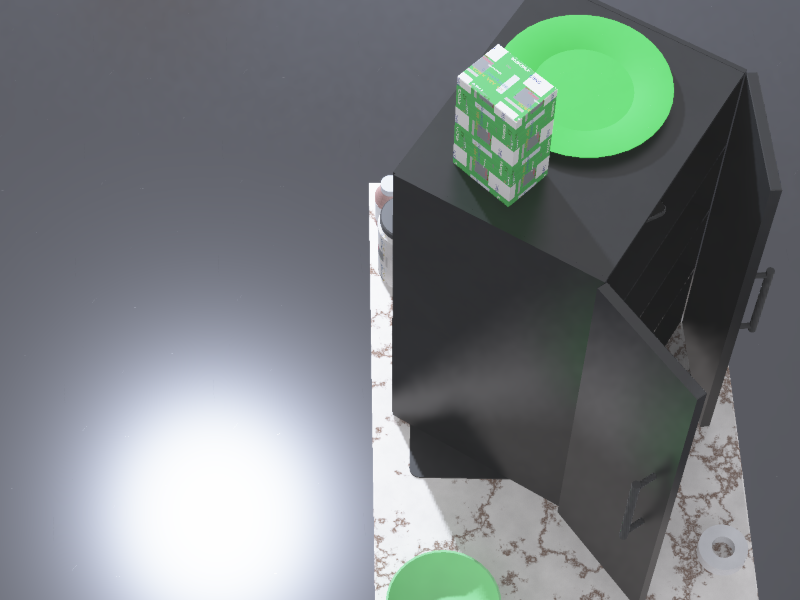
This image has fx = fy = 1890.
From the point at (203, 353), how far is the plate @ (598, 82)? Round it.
5 ft
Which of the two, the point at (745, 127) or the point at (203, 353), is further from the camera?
the point at (203, 353)
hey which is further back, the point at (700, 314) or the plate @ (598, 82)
the point at (700, 314)
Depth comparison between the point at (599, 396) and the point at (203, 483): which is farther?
the point at (203, 483)
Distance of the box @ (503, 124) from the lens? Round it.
7 ft
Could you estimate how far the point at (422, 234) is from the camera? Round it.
8 ft
